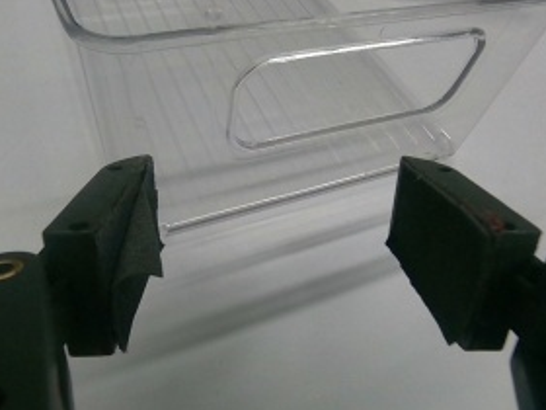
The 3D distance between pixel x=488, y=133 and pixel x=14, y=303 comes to 8.7 inches.
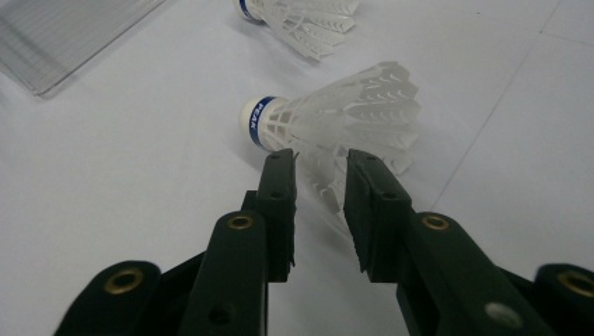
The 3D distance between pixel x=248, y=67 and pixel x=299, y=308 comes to 5.6 inches.
